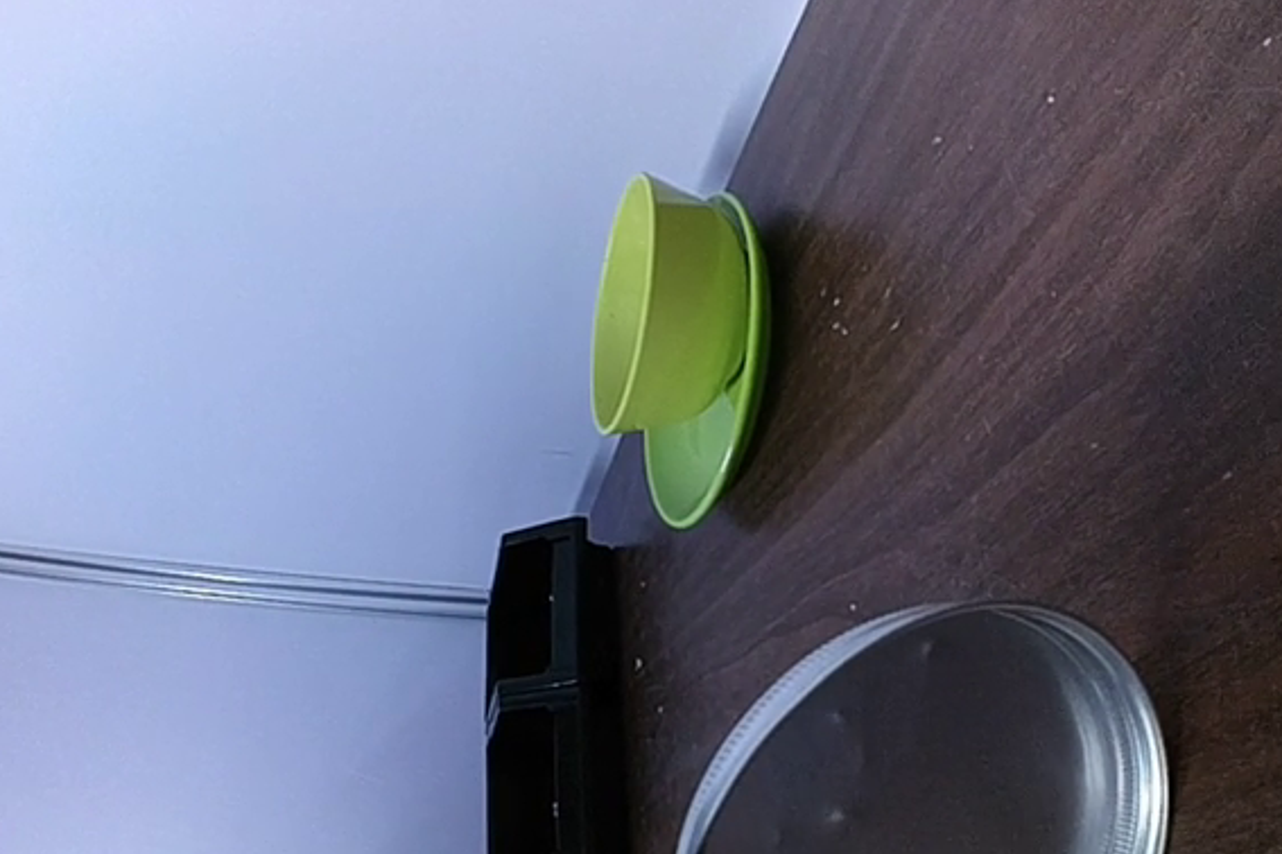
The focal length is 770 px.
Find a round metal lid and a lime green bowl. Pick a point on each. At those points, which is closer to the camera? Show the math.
Round metal lid: pixel (937, 807), depth ≈ 11.1 cm
Lime green bowl: pixel (670, 328), depth ≈ 27.4 cm
Comparison: 11.1 < 27.4
Closer: round metal lid
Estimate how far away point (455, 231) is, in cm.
41.2
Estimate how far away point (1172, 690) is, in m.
0.111
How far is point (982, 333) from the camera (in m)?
0.173
